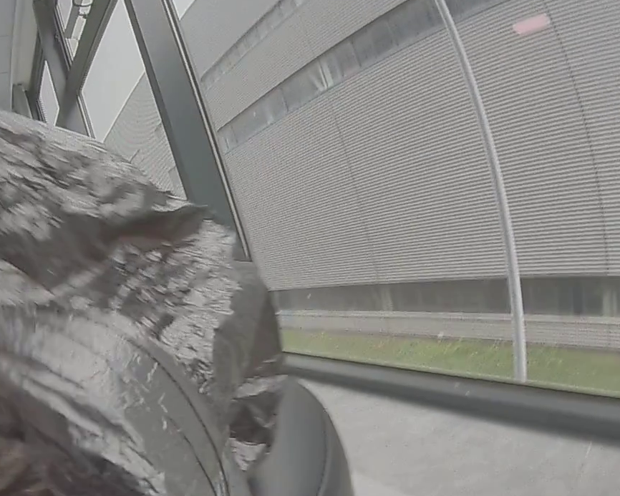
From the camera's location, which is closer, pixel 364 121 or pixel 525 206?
pixel 525 206

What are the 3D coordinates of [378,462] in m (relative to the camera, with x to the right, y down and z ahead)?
(0.163, 0.441, 0.708)

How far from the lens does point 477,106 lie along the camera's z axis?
2.379 feet

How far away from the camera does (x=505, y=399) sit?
0.742 m

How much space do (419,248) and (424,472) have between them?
497 millimetres

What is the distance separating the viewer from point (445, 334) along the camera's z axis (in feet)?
2.920

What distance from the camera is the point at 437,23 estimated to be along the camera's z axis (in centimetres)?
72.9

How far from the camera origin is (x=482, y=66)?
2.285 feet

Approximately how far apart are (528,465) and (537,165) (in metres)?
0.550

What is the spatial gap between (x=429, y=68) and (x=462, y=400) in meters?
0.720

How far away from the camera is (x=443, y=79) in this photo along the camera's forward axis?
2.484 ft

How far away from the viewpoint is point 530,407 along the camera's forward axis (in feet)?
2.278

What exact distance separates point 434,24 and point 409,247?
490mm

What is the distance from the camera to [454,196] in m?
0.813

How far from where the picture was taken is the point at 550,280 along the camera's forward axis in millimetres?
696

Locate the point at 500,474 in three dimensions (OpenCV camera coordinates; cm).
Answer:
(37.9, 39.5, 59.1)

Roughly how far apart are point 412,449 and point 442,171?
0.597 meters

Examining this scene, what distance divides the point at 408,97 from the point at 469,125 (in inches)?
5.91

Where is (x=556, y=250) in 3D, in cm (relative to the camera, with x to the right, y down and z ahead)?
(47.5, -1.5, 67.7)
